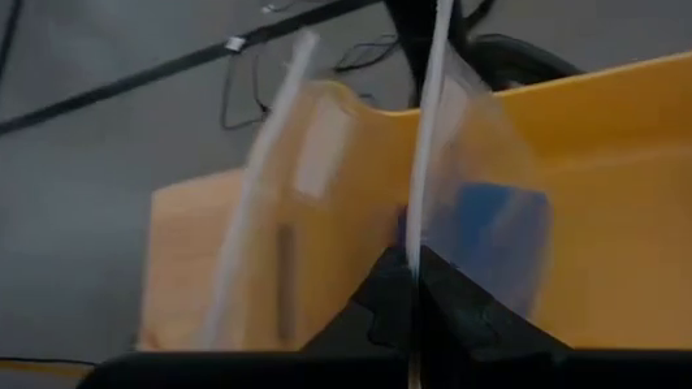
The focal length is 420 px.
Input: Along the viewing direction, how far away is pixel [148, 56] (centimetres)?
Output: 177.1 centimetres
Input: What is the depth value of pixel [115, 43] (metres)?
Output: 1.878 metres
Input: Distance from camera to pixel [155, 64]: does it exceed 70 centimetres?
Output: yes
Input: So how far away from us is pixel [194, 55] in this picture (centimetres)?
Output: 168.0 centimetres
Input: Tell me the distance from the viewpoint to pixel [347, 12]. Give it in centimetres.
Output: 148.6 centimetres
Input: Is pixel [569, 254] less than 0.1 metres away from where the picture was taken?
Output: no
